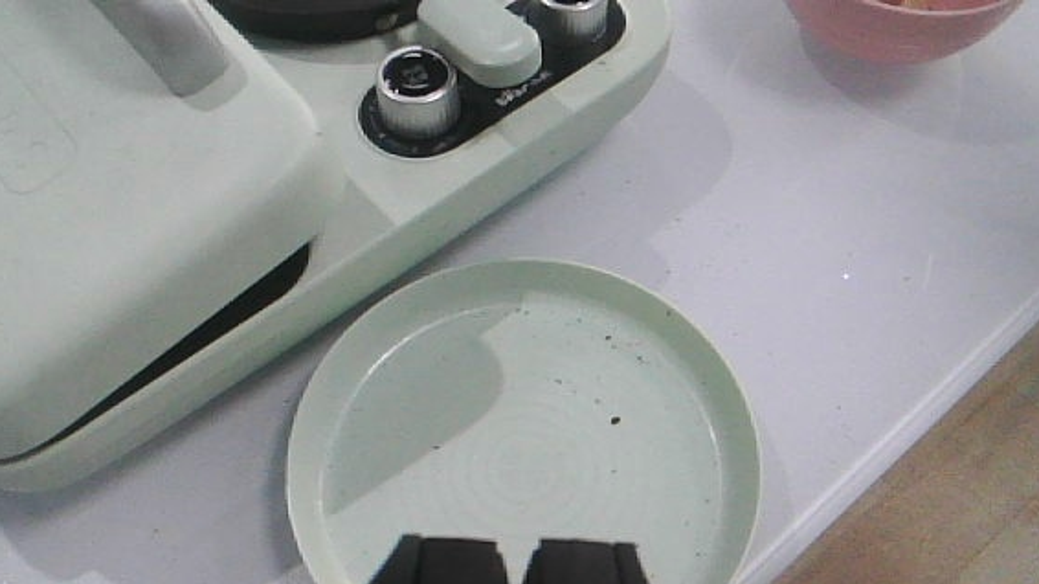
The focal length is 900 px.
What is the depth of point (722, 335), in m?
0.401
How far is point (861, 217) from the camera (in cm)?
43.2
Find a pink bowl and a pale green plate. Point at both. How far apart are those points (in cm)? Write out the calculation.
Pink bowl: pixel (867, 28), depth ≈ 42.7 cm
Pale green plate: pixel (520, 403), depth ≈ 38.1 cm
Offset in the image plane ≈ 24.0 cm
Depth offset = 42.7 - 38.1 = 4.6 cm
Distance = sqrt(offset in the image plane^2 + depth offset^2) = sqrt(24.0^2 + 4.6^2) = 24.4 cm
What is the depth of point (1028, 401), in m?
1.243
